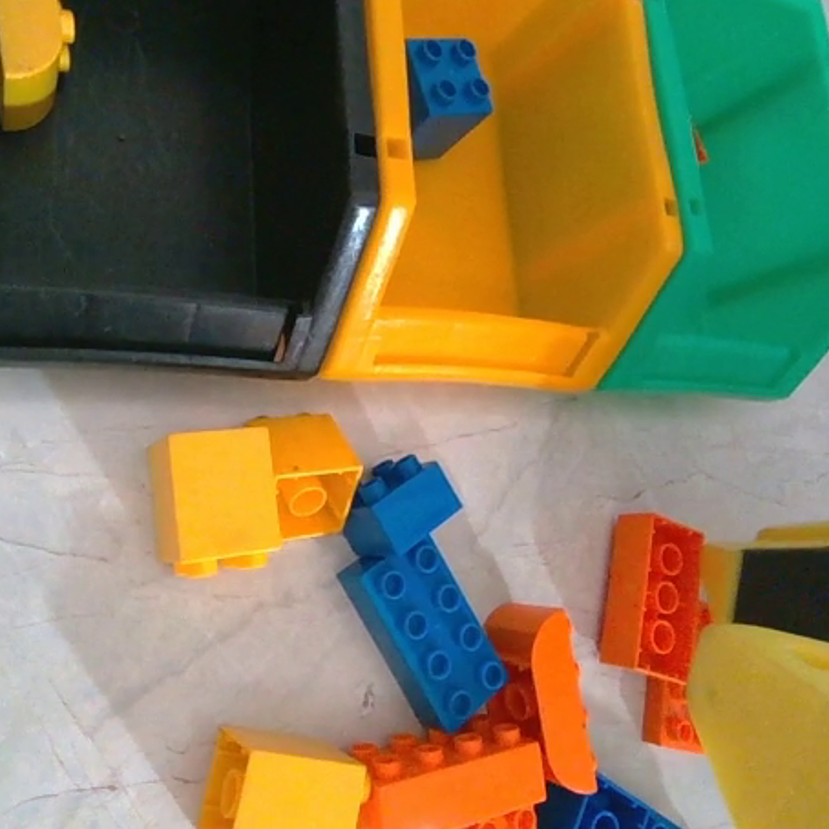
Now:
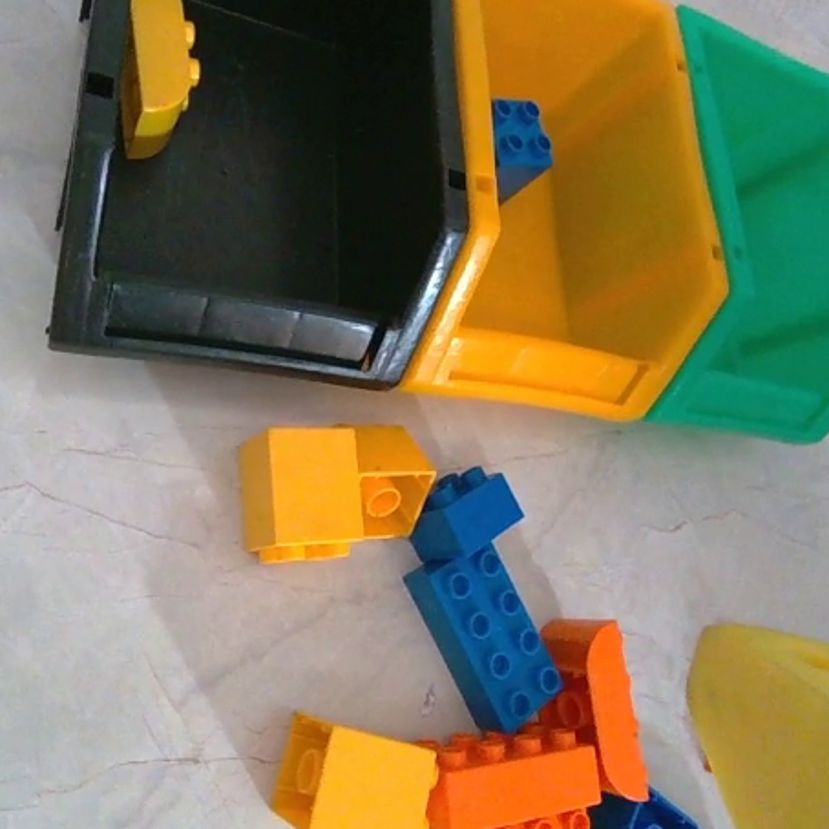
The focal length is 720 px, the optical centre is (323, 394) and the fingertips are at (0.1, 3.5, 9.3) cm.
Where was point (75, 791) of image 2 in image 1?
out of view
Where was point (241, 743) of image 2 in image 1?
[162, 765]
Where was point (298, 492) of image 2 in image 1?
[205, 503]
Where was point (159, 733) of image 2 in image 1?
[71, 763]
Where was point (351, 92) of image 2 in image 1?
[262, 37]
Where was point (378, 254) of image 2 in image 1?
[291, 228]
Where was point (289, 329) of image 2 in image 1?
[186, 323]
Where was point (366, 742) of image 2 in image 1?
[287, 763]
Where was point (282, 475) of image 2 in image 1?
[185, 487]
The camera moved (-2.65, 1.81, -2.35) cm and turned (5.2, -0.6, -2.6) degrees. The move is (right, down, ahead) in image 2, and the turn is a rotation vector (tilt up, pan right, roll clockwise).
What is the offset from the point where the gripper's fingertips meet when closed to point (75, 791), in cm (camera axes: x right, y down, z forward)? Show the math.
Match in image 1: out of view, so can't triangulate
Depth by eye ≈ 21.2 cm
Right of the camera = (x - centre x) × depth / focal length = (75 - 323) × 21.2 / 720 = -7.3 cm
Down from the camera = (y - centre y) × depth / focal length = (791 - 394) × 21.2 / 720 = 11.7 cm
Offset = (right, down, depth) - fingertips = (-7.3, 11.7, 21.2) - (0.1, 3.5, 9.3) = (-7.4, 8.2, 11.9) cm
Is that point where the fingertips would close? no
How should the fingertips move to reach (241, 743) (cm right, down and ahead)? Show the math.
Match in image 1: (162, 765)
Lens distortion: small
With the camera's turn undone = (162, 765) rotated by (-5.2, 0.6, 2.6) degrees = (143, 843)
Shift in y = 843 - 743 = 100 px
Pixels from centre = 843 - 394 = 449 px
Depth = (focal length × move down - pixels from centre × move ahead) / shift = (720 × 1.81 - 449 × (-2.35)) / 100 = (1303.2 - (-1055.15)) / 100 = 2358.35 / 100 = 23.6 cm
Right of the camera = (x - centre x) × depth / focal length = (241 - 323) × 23.6 / 720 = -2.7 cm
Down from the camera = (y - centre y) × depth / focal length = (743 - 394) × 23.6 / 720 = 11.4 cm
Offset = (right, down, depth) - fingertips = (-2.7, 11.4, 23.6) - (0.1, 3.5, 9.3) = (-2.8, 7.9, 14.3) cm
Is that point where the fingertips would close? no
